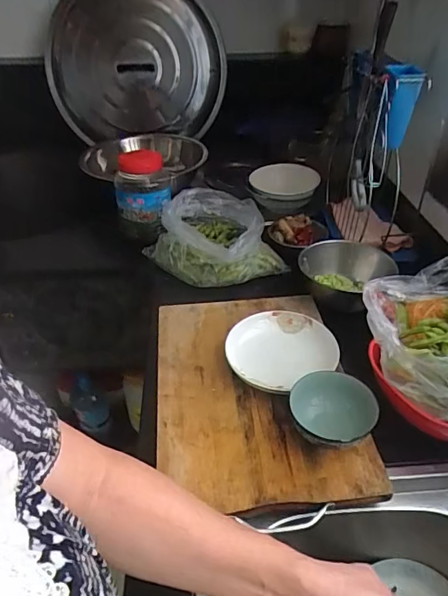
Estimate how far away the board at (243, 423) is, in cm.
67.9
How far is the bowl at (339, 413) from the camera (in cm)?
60.2
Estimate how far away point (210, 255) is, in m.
0.87
